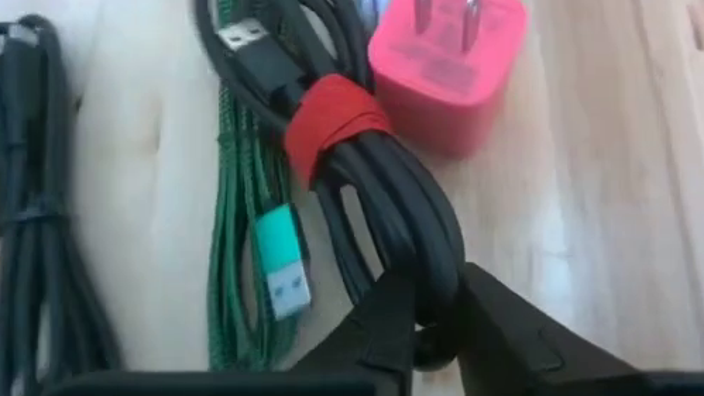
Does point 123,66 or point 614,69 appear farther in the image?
point 123,66

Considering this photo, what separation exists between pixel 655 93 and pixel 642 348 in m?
0.079

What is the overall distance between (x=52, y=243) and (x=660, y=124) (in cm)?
18.9

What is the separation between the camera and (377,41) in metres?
0.115

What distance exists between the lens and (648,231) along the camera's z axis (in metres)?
0.127

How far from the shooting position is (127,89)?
0.569ft

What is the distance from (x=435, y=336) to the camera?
0.308 feet

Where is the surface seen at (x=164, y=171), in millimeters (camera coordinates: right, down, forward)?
(-63, -9, 162)

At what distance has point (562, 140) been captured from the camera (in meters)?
0.139

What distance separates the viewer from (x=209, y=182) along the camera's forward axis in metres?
0.157

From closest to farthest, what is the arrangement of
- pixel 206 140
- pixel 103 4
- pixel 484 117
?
pixel 484 117
pixel 206 140
pixel 103 4

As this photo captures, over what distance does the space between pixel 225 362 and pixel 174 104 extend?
91mm

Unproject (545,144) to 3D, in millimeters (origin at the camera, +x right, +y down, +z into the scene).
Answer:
(61, -17, 140)

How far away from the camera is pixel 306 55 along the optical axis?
0.412 ft

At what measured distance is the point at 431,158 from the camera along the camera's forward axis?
145 millimetres

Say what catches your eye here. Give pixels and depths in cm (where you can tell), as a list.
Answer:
- red strap (335, 116): 11.0 cm
- pink plug (452, 52): 11.1 cm
- green cable (246, 233)

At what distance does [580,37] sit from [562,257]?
0.074 m

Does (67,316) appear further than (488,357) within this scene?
Yes
